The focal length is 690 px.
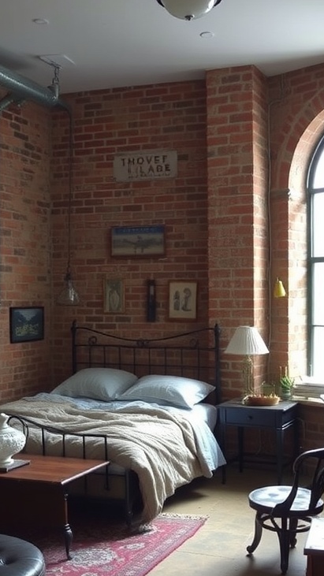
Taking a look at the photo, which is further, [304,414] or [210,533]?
[304,414]

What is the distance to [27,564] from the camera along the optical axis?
277 centimetres

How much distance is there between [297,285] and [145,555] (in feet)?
9.46

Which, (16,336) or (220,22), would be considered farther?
(16,336)

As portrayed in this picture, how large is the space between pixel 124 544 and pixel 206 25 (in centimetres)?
352

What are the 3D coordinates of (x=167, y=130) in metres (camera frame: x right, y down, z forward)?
(0.05, -1.42, 6.33)

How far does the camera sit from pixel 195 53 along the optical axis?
553 cm

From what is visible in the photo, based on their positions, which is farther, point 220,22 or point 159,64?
point 159,64

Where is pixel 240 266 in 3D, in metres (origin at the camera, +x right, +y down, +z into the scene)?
(0.65, -0.18, 5.77)

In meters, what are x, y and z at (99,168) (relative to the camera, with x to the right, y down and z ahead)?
(-0.58, -1.12, 6.59)

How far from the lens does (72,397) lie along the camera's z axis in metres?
5.79

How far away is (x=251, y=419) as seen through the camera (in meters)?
5.33

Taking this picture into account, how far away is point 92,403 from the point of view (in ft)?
18.0

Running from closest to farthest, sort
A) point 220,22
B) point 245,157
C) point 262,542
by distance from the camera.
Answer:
point 262,542 → point 220,22 → point 245,157

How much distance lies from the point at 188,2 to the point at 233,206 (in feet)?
8.83

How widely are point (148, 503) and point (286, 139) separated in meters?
3.31

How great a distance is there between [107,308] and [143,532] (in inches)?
104

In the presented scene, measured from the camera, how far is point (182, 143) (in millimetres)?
6278

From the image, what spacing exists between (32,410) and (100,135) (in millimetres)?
2811

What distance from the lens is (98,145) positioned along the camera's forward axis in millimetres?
6586

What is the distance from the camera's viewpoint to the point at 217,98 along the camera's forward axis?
589 centimetres

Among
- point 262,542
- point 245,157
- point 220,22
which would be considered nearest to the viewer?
point 262,542

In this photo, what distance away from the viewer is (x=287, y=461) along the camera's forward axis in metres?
5.67
